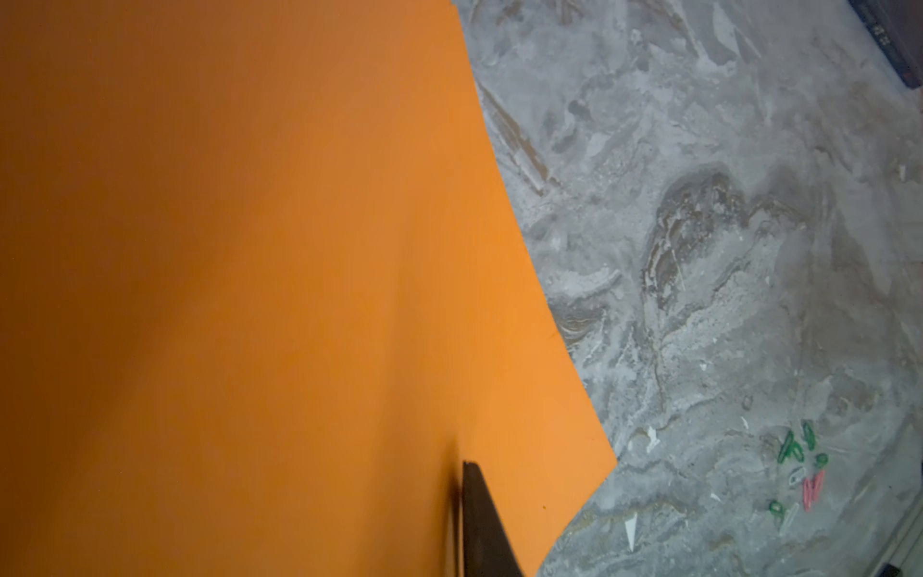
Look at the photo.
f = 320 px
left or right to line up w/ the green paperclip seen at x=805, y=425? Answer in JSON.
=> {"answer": "right"}
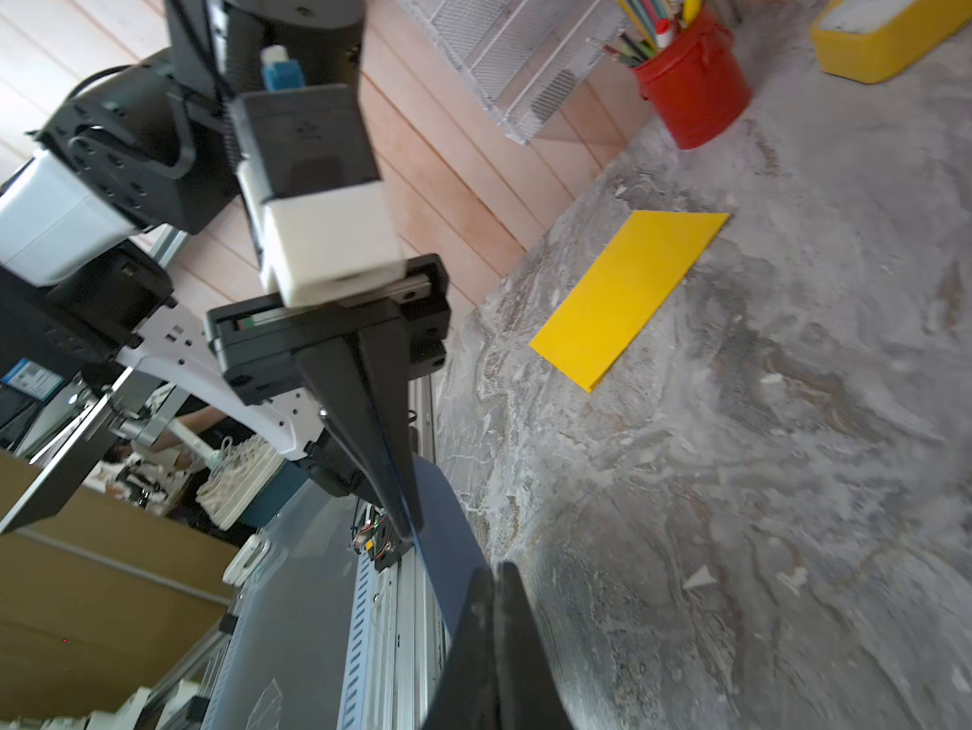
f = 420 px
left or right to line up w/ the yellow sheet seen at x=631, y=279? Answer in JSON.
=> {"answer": "right"}
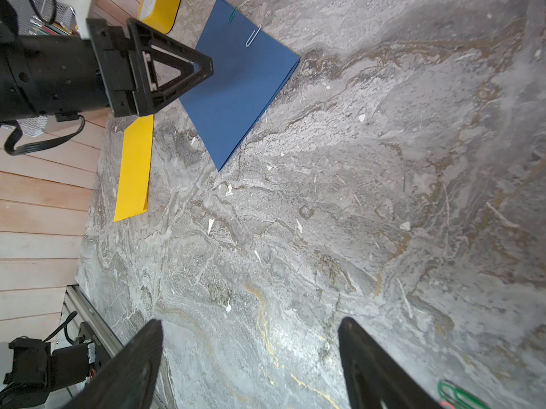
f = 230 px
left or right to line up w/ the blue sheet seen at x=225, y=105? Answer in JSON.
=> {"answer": "left"}
